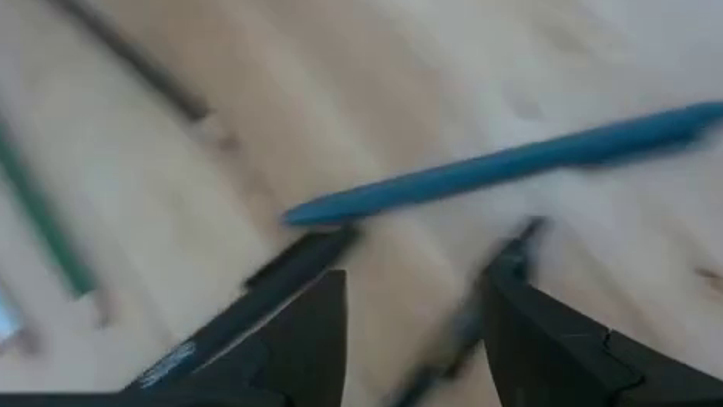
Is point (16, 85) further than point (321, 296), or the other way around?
point (16, 85)

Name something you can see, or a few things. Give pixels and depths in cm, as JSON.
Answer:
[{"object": "black pen", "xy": [435, 359], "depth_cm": 15.1}]

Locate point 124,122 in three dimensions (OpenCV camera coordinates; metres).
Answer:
(-0.087, -0.030, 0.182)

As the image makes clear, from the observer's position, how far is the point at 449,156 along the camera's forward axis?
16.2 cm

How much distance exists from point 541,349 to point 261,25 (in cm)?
15.1

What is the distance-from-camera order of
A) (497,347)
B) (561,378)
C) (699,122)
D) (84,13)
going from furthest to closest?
(84,13) > (699,122) > (497,347) > (561,378)

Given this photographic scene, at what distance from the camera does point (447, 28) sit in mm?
170

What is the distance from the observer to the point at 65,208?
0.18m

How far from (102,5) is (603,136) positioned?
0.19m

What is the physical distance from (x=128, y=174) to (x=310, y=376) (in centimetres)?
13.9

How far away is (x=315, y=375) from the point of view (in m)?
0.07

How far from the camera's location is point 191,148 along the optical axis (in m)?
0.18

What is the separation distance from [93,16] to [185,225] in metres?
0.09

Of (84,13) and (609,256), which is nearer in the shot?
(609,256)

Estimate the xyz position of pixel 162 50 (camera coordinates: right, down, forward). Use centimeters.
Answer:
(-7.4, -5.7, 18.5)

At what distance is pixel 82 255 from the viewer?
175mm

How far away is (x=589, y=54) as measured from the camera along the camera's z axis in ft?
0.53

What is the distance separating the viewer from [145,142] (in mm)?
179
